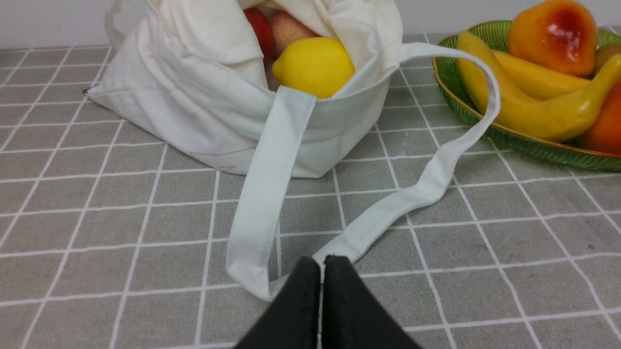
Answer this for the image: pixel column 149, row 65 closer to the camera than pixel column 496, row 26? Yes.
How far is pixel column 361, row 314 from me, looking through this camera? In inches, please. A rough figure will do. 3in.
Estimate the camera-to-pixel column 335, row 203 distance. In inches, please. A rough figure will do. 13in.
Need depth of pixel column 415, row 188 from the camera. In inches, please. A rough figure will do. 13in.
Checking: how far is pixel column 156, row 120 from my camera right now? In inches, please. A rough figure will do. 15in.
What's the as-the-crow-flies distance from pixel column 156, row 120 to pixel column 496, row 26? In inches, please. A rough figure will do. 15in.
